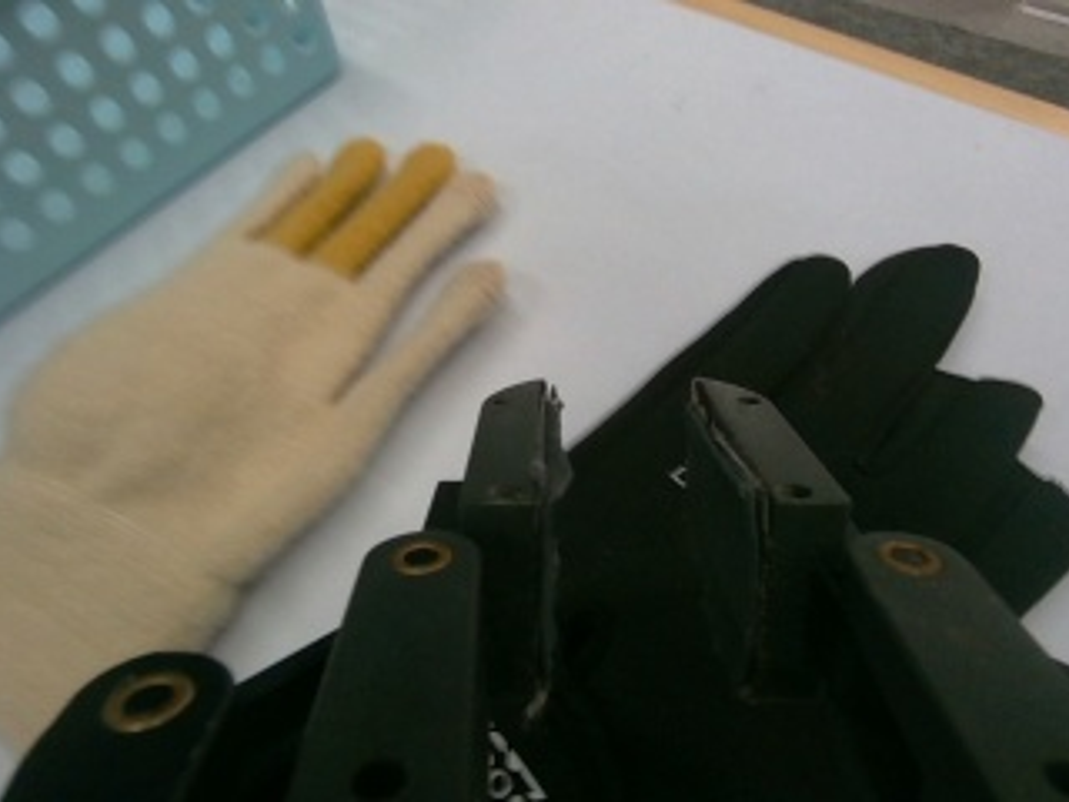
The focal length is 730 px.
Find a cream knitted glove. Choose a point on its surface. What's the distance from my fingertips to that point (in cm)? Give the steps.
Where the fingertips would meet: at (617, 442), depth ≈ 11.2 cm
Cream knitted glove: at (198, 419), depth ≈ 18.2 cm
Forward = object depth - fingertip depth = 18.2 - 11.2 = 7.0 cm
Right of the fingertips ≈ -10.0 cm
Down from the fingertips ≈ -0.2 cm
Distance = sqrt(forward^2 + right^2 + down^2) = sqrt(7.0^2 + (-10.0)^2 + (-0.2)^2) = 12.2 cm
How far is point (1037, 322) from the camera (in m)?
0.20
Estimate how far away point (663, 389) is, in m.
0.20
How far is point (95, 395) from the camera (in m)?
0.18
